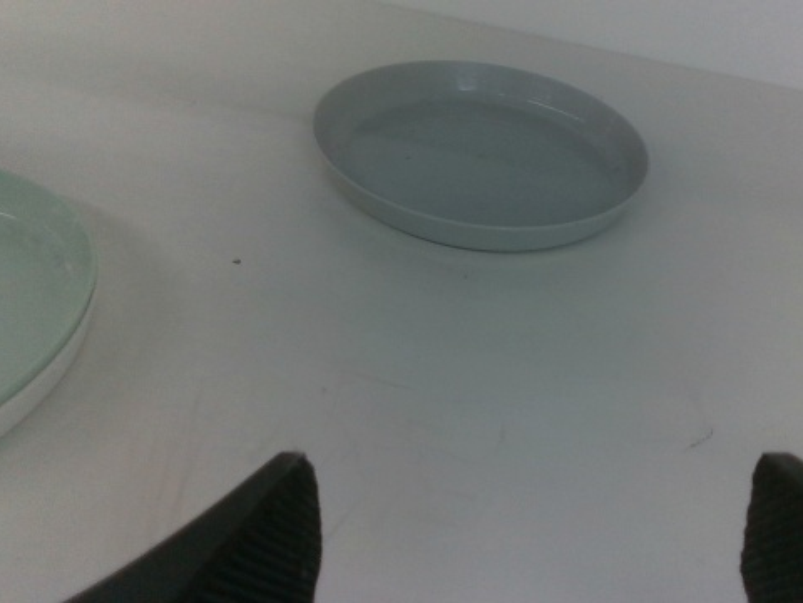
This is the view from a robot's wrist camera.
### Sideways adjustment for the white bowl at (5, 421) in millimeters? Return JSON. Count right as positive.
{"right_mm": -168}

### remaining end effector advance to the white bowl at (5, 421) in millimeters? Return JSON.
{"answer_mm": 119}

